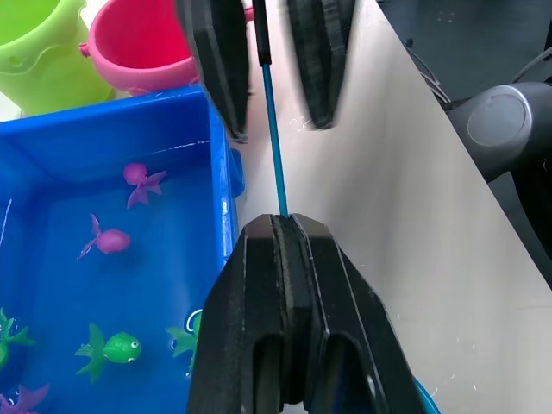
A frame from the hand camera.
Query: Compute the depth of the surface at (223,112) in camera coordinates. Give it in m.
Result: Around 0.09 m.
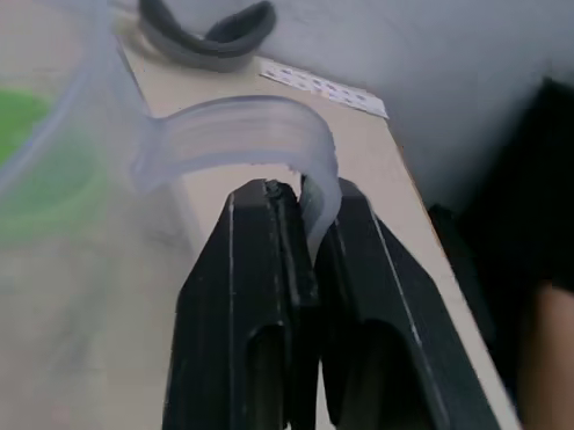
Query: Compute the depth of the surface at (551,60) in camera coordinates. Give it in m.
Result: Around 0.81 m.
